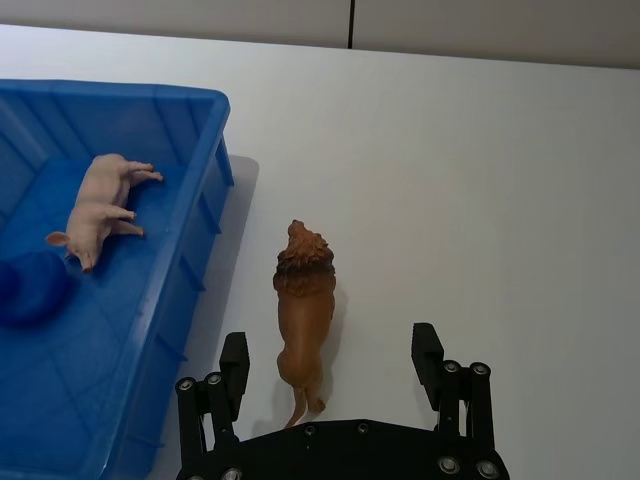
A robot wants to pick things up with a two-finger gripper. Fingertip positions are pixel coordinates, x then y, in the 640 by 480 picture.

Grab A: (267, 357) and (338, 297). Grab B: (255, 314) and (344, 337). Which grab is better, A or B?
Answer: B

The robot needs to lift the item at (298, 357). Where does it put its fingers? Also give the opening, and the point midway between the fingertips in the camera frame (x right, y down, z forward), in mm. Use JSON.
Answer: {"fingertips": [[258, 321], [350, 330]], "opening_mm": 51, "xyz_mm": [-8, 47, 215]}

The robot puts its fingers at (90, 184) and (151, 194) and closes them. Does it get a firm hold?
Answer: Yes

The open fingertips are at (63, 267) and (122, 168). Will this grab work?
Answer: No

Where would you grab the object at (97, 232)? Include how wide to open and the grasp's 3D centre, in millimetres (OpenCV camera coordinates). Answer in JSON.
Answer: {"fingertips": [[68, 201], [164, 227]], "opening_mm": 78, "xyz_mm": [-147, -19, 284]}

